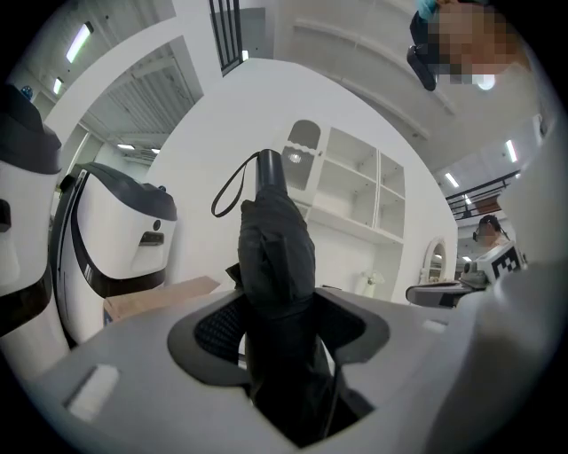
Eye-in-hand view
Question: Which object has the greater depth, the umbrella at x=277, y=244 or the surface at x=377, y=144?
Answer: the surface at x=377, y=144

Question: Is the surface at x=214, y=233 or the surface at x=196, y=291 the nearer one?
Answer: the surface at x=196, y=291

